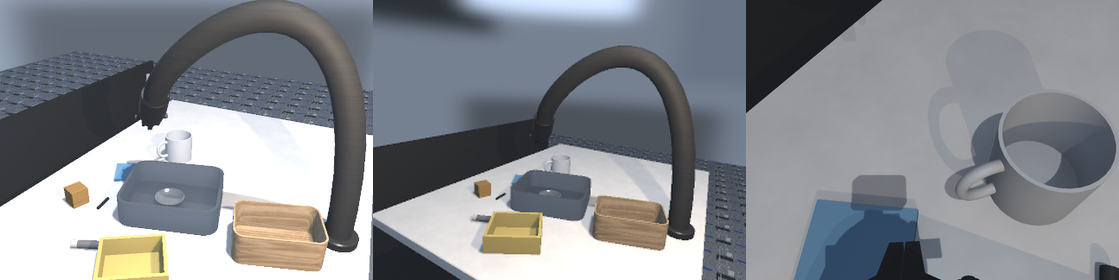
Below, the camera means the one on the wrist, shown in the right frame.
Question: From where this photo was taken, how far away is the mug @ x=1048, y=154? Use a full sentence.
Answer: The distance from the camera to the mug @ x=1048, y=154 is 32.3 centimetres.

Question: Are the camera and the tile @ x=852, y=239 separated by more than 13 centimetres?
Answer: Yes.

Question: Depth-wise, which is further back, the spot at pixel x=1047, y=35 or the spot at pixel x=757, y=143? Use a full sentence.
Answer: Of the spot at pixel x=1047, y=35 and the spot at pixel x=757, y=143, the one sitting further away is the spot at pixel x=1047, y=35.

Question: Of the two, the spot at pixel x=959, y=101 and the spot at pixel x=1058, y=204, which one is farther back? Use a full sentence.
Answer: Between the spot at pixel x=959, y=101 and the spot at pixel x=1058, y=204, the more distant from the lens is the spot at pixel x=959, y=101.

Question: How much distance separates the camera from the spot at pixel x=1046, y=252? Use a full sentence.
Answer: The estimated depth of the spot at pixel x=1046, y=252 from the camera is 28.1 centimetres.

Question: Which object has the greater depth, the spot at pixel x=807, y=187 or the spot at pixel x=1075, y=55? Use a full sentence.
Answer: For the spot at pixel x=807, y=187 versus the spot at pixel x=1075, y=55, the deeper object is the spot at pixel x=1075, y=55.

